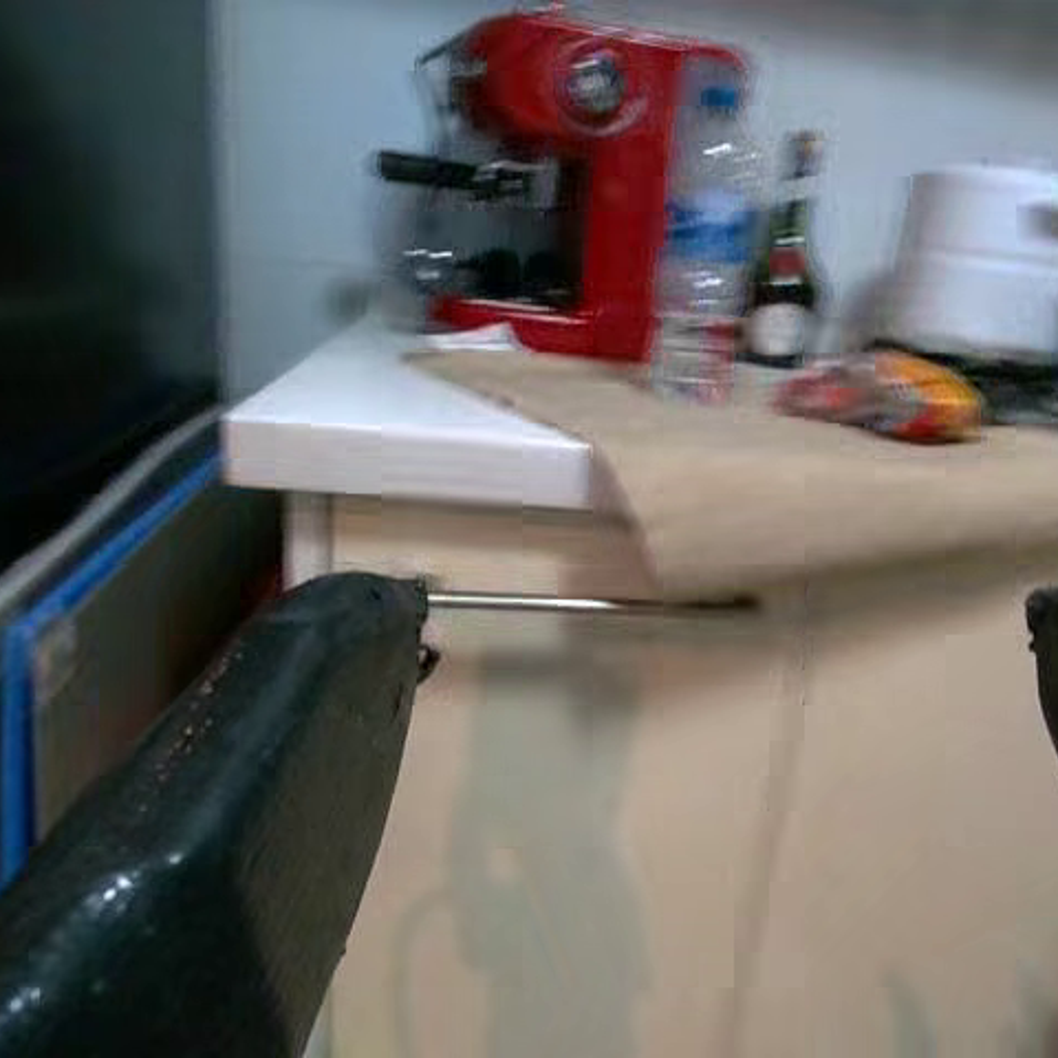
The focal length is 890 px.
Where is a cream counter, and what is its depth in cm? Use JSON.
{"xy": [508, 452], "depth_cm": 49.6}
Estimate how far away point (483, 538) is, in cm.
51.8
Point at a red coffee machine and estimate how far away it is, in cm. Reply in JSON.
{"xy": [585, 175], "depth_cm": 80.6}
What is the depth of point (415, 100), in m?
0.913
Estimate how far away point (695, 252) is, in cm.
68.3
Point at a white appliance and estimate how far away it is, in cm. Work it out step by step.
Pixel: (1006, 252)
Endpoints: (962, 354), (1009, 166)
Span in the image = √((1009 − 962)² + (354 − 166)²) = 194 px
Actual span ≈ 18.3 cm
Depth = focal length × actual span ÷ span in the image = 890 × 18.3 ÷ 194 = 84.0 cm
